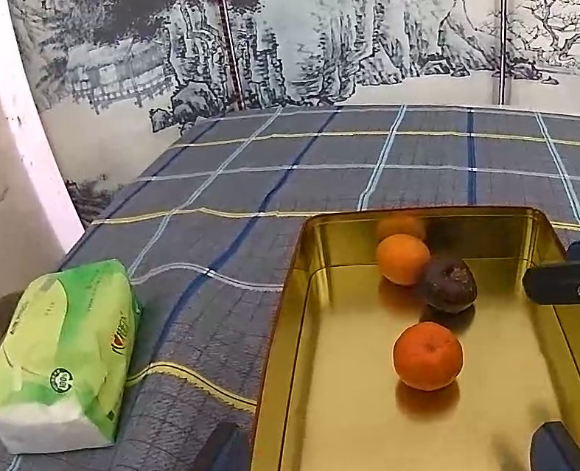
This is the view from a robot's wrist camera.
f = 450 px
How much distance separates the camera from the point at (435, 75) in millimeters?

The depth is 772 mm.

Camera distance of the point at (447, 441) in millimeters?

Estimated at 211 mm.

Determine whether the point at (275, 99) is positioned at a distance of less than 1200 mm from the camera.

yes

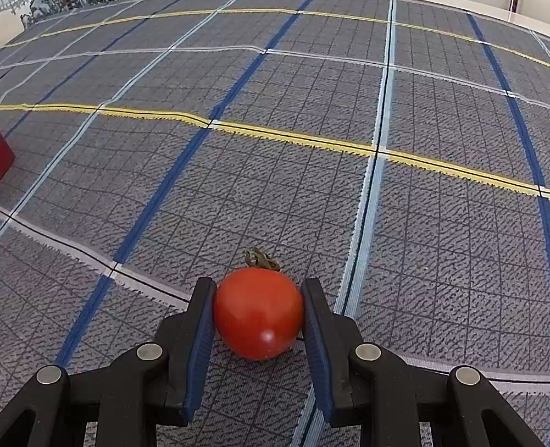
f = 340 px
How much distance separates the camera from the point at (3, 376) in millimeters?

The depth is 110 mm.

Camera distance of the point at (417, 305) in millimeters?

Estimated at 125 mm.

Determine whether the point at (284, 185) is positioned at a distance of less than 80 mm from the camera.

no

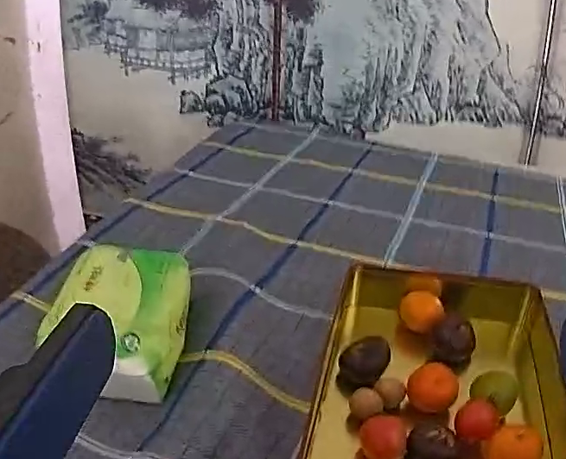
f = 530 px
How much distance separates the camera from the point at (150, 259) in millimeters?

The depth is 455 mm.

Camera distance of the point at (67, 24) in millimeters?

Estimated at 1013 mm.

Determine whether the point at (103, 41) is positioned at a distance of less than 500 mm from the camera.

no

